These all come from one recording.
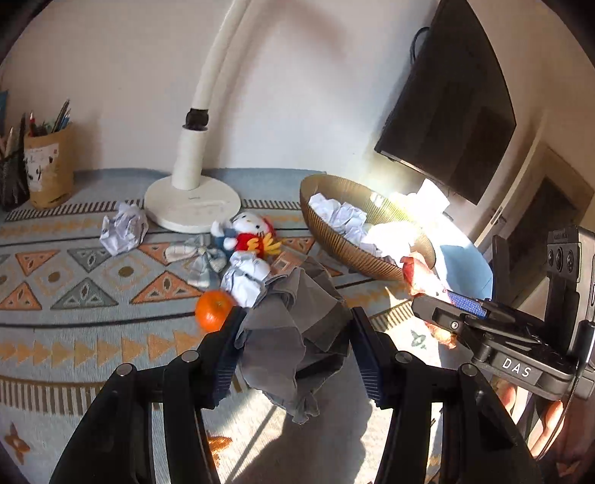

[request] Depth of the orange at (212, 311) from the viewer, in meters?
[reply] Approximately 0.191 m.
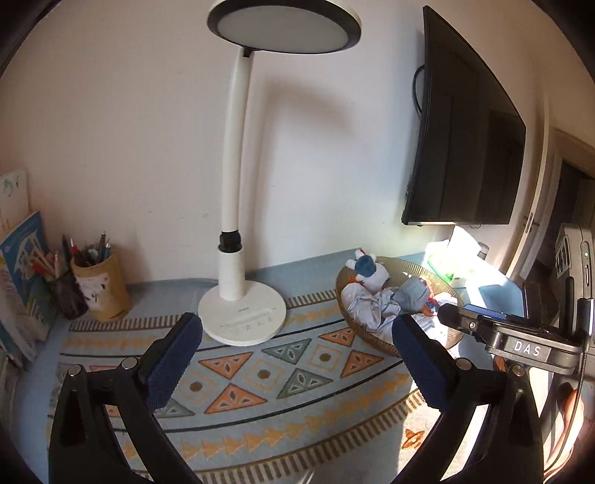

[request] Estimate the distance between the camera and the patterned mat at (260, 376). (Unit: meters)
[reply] 0.290 m or so.
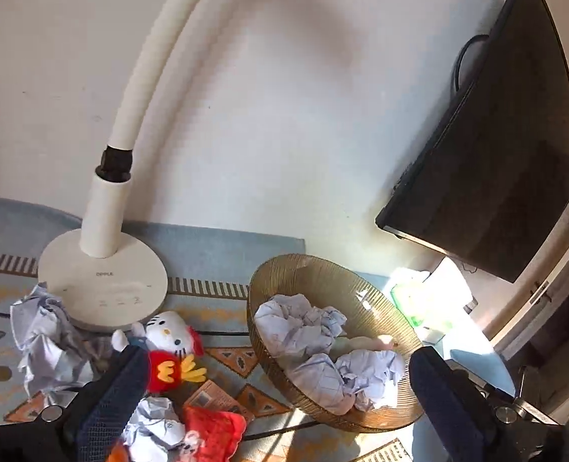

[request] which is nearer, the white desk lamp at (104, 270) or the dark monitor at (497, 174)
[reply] The nearer one is the white desk lamp.
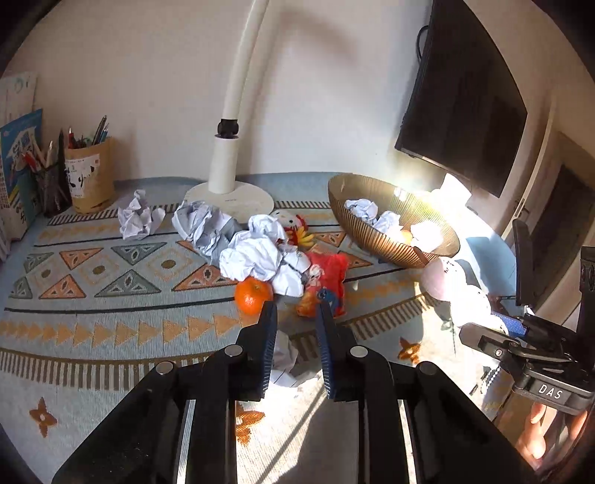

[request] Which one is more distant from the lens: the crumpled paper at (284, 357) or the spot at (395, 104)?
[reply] The spot at (395, 104), it's more distant.
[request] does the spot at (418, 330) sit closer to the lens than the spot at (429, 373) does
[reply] No.
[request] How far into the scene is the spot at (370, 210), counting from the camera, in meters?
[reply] 0.404 m from the camera.
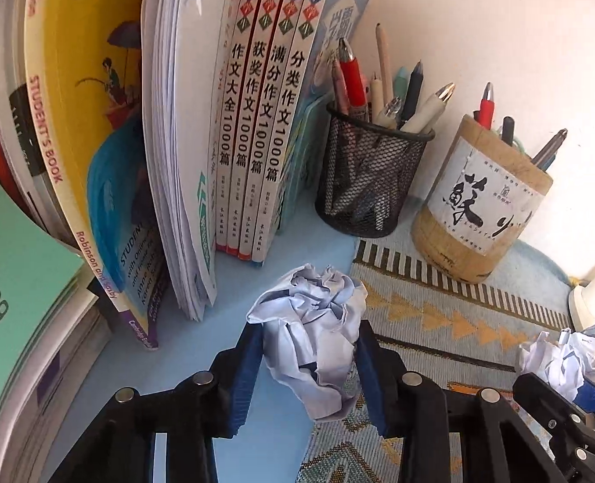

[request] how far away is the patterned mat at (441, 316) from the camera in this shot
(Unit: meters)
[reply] 0.174 m, roughly.
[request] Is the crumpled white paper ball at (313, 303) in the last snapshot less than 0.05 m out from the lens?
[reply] No.
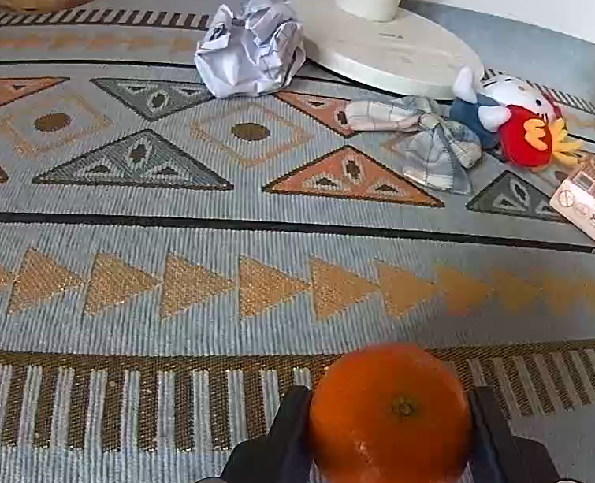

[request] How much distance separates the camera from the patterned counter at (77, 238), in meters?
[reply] About 0.169 m from the camera.
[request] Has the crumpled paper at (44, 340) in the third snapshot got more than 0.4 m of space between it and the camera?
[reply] No.
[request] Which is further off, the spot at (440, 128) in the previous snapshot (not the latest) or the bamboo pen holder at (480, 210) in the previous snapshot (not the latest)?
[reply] The spot at (440, 128) in the previous snapshot (not the latest), by depth.
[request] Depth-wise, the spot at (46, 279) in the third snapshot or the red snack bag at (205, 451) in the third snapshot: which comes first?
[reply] Should be the red snack bag at (205, 451) in the third snapshot.
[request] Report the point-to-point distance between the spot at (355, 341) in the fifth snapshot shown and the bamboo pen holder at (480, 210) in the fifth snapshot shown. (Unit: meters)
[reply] Around 0.144 m, point to point.
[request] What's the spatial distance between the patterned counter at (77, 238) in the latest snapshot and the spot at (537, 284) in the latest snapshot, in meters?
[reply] Looks like 0.197 m.
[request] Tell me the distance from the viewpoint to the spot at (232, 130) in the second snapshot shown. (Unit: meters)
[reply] 0.276 m, roughly.
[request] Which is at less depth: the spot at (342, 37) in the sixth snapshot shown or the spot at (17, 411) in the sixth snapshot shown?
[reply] It's the spot at (17, 411) in the sixth snapshot shown.
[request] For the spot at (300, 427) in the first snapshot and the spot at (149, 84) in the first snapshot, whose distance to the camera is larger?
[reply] The spot at (149, 84) in the first snapshot.
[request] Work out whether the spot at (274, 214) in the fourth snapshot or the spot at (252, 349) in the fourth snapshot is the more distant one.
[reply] The spot at (274, 214) in the fourth snapshot is the more distant one.
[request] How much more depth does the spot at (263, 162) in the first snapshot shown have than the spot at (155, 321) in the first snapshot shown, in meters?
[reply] Roughly 0.290 m.
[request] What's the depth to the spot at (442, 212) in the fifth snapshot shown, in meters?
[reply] Somewhere near 0.195 m.
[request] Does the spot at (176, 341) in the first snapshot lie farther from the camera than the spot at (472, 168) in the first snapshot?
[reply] No.
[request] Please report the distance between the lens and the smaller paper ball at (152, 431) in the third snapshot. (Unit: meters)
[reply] 0.173 m or so.
